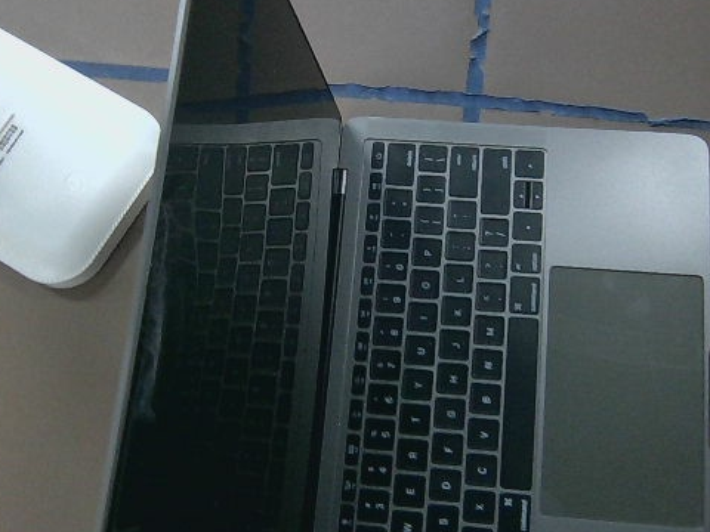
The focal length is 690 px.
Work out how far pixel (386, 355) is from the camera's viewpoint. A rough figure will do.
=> 38 cm
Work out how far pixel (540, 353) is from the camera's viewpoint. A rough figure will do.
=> 38 cm
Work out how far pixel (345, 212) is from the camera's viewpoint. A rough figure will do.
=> 40 cm
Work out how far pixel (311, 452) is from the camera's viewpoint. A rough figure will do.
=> 37 cm
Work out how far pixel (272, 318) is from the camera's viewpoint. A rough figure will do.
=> 28 cm
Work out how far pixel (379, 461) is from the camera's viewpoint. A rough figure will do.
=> 37 cm
